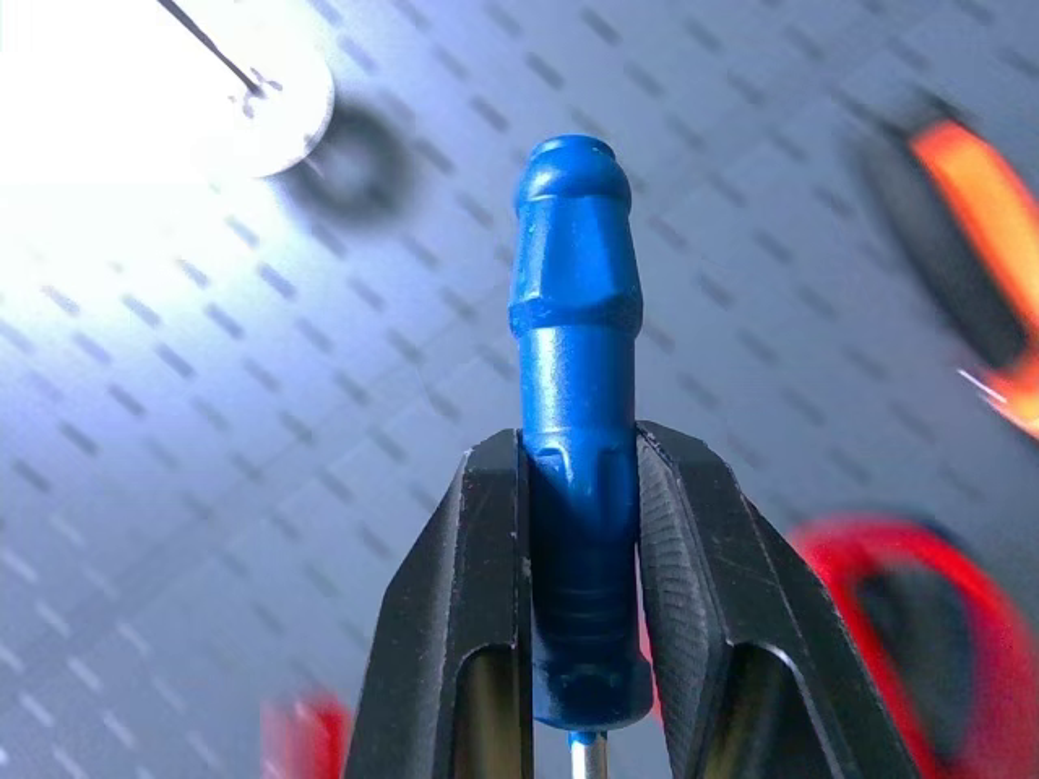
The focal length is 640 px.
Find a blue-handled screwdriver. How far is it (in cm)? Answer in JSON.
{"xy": [572, 323], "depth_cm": 9.5}
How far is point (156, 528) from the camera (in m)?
0.266
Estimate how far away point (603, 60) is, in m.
0.252
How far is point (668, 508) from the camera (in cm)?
7.9
